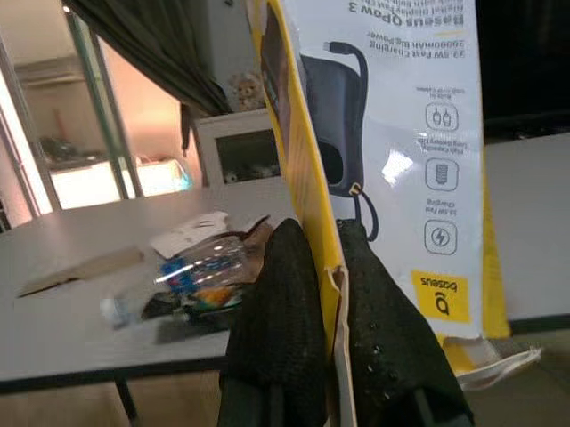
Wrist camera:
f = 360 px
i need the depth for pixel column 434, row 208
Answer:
about 12.2 cm
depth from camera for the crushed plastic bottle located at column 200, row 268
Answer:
about 38.1 cm
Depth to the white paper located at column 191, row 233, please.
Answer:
about 57.2 cm
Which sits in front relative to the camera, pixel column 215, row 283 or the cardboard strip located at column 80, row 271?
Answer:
pixel column 215, row 283
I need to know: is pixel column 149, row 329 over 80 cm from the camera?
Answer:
no
